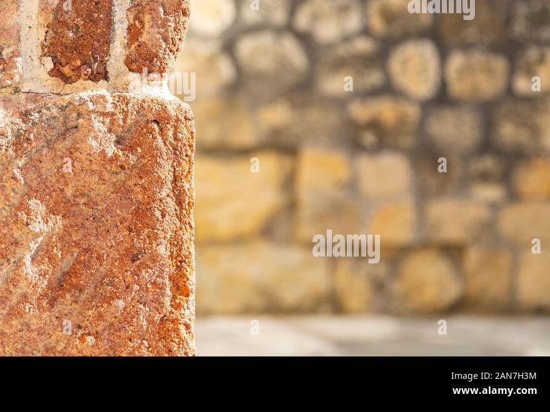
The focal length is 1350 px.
distance from camera to the cracked stone block at (84,220):
94.8cm.
